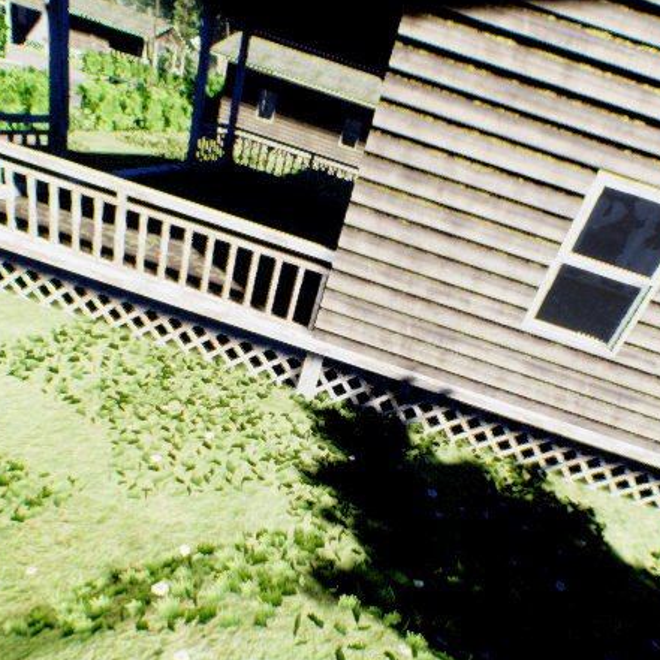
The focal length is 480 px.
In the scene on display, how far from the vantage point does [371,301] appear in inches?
206

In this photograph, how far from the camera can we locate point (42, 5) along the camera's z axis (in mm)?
50807

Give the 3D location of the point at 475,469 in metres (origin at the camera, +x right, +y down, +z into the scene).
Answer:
(1.69, 1.64, 5.41)

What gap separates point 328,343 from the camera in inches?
217

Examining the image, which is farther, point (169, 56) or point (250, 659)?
point (169, 56)

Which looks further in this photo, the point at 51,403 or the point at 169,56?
the point at 169,56

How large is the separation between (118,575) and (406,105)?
4.47m

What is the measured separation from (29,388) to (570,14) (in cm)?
579

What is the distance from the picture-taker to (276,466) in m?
4.56

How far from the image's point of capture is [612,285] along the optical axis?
14226 millimetres

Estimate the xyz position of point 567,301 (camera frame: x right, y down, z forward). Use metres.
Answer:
(5.72, -0.64, 11.49)

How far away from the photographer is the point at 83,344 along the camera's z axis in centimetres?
557

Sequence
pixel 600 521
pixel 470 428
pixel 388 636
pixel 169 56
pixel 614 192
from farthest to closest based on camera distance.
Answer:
pixel 169 56
pixel 614 192
pixel 470 428
pixel 600 521
pixel 388 636

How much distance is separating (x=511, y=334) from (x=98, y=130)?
22.5 metres

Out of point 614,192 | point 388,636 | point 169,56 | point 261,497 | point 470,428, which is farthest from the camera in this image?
point 169,56

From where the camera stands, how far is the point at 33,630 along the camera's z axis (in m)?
2.41

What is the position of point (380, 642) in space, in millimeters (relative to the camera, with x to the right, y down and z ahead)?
(306, 1888, 2709)

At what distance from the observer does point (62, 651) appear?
220 centimetres

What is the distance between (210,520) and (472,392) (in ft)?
10.4

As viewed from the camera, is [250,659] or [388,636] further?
[388,636]

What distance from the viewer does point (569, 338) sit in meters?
4.98

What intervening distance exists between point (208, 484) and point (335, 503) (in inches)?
45.9

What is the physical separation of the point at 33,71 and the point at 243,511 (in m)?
21.2
